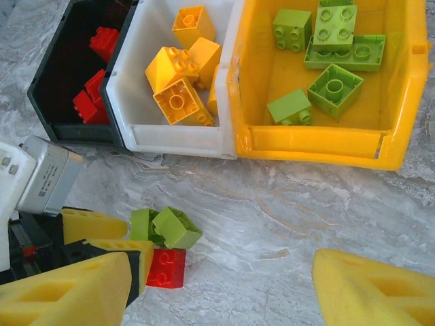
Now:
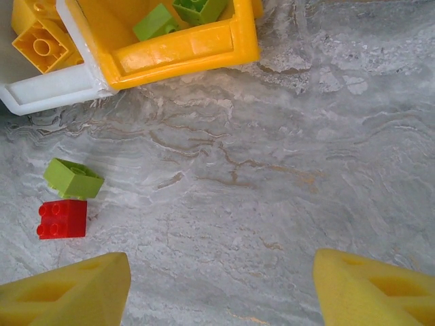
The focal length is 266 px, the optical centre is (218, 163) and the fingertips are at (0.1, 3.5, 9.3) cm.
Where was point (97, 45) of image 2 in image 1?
[241, 121]
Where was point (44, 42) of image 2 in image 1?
[180, 98]
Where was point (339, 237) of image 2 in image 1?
out of view
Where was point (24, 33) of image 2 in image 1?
[166, 89]
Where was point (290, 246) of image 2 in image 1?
out of view
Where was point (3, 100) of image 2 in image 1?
[123, 137]
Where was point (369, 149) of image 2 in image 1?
out of view
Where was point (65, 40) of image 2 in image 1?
[197, 99]
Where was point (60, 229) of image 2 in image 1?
[166, 279]
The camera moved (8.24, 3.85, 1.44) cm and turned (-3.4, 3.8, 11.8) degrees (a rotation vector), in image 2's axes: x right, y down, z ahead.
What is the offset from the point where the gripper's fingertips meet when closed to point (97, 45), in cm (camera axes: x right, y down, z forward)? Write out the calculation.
Same point in image 1: (241, 121)
Lens distortion: small
Corrected for the turn = (241, 121) rotated by (3.4, -3.8, -11.8) degrees = (213, 103)
Disparity in x = 213 - 97 = 116 px
Pixels from centre = 213 - 218 = -5 px
Depth = (focal length * move right - pixels from centre * move ahead) / disparity = (266 * 8.24 - (-5) * 1.44) / 116 = (2191.84 - (-7.2)) / 116 = 2199.04 / 116 = 19.0 cm
Right of the camera = (x - centre x) * depth / focal length = (97 - 218) * 19.0 / 266 = -8.6 cm
Down from the camera = (y - centre y) * depth / focal length = (45 - 163) * 19.0 / 266 = -8.4 cm
Offset = (right, down, depth) - fingertips = (-8.6, -8.4, 19.0) - (0.1, 3.5, 9.3) = (-8.7, -11.9, 9.7) cm
Would the fingertips close on that exact spot? no
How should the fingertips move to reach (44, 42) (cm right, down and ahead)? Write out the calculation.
Same point in image 1: (180, 98)
Lens distortion: small
Corrected for the turn = (180, 98) rotated by (3.4, -3.8, -11.8) degrees = (147, 91)
Disparity in x = 147 - 44 = 103 px
Pixels from centre = 147 - 218 = -71 px
Depth = (focal length * move right - pixels from centre * move ahead) / disparity = (266 * 8.24 - (-71) * 1.44) / 103 = (2191.84 - (-102.24)) / 103 = 2294.08 / 103 = 22.3 cm
Right of the camera ≈ -14.8 cm
Down from the camera ≈ -10.2 cm
Offset = (right, down, depth) - fingertips = (-14.8, -10.2, 22.3) - (0.1, 3.5, 9.3) = (-14.9, -13.7, 13.0) cm
Would the fingertips close on that exact spot? no
